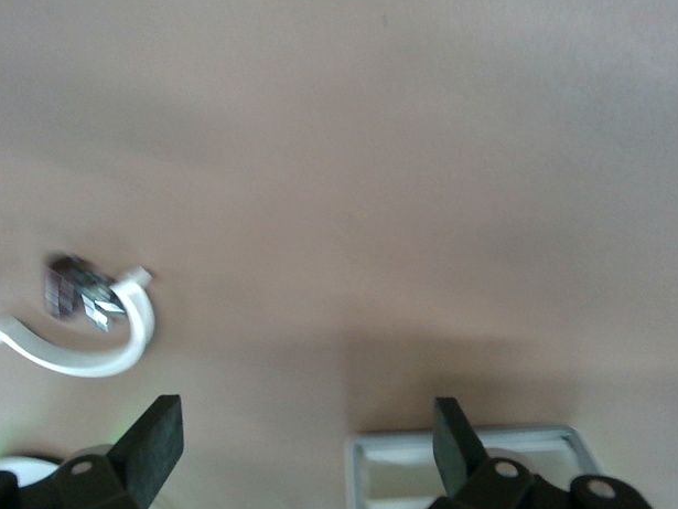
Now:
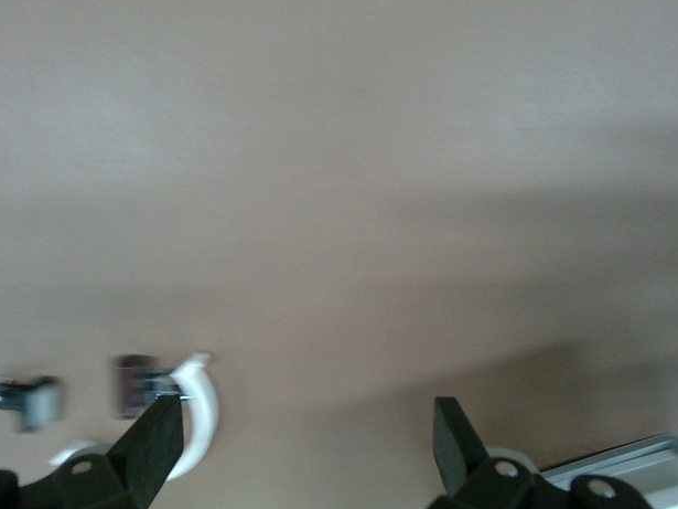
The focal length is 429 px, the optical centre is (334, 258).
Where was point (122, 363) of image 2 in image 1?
[58, 265]
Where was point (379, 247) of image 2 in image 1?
[358, 211]
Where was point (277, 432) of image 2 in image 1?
[214, 353]
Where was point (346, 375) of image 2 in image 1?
[293, 321]
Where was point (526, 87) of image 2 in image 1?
[585, 73]
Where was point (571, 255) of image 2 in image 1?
[553, 265]
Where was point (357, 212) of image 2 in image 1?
[344, 168]
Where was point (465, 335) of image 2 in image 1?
[421, 312]
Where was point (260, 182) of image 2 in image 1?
[238, 105]
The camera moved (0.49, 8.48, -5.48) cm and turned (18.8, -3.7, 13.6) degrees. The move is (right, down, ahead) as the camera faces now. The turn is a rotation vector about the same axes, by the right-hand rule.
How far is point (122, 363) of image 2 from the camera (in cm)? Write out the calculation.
In image 1: (58, 265)
Lens distortion: small
Corrected for the turn = (58, 265) rotated by (-18.8, 3.7, -13.6) degrees = (101, 474)
Parallax in y = 474 - 363 = 111 px
Pixels from centre = 474 - 258 = 216 px
Depth = (focal length * move down - pixels from centre * move ahead) / parallax = (429 * 8.48 - 216 * (-5.48)) / 111 = (3637.92 - (-1183.68)) / 111 = 4821.6 / 111 = 43.4 cm
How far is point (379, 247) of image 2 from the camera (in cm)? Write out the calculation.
In image 1: (358, 211)
Lens distortion: small
Corrected for the turn = (358, 211) rotated by (-18.8, 3.7, -13.6) degrees = (392, 344)
Parallax in y = 344 - 247 = 97 px
Pixels from centre = 344 - 258 = 86 px
Depth = (focal length * move down - pixels from centre * move ahead) / parallax = (429 * 8.48 - 86 * (-5.48)) / 97 = (3637.92 - (-471.28)) / 97 = 4109.2 / 97 = 42.4 cm
